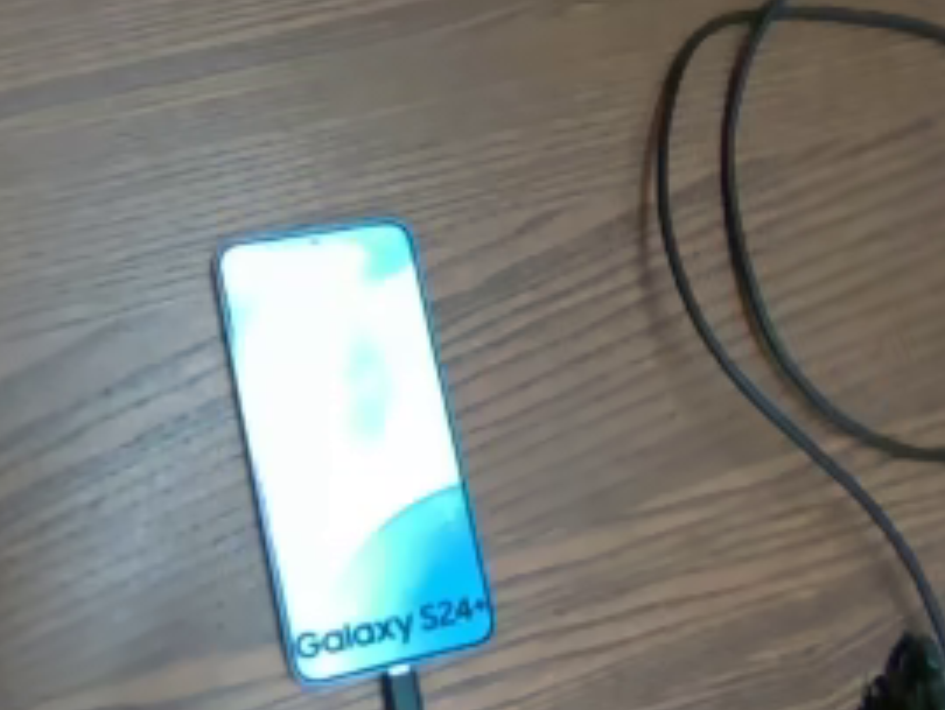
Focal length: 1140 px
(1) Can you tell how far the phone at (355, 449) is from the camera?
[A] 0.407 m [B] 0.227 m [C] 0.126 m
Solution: [A]
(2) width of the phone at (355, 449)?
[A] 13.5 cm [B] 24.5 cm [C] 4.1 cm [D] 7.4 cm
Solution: [D]
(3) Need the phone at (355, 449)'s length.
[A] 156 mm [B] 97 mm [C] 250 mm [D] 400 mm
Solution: [A]
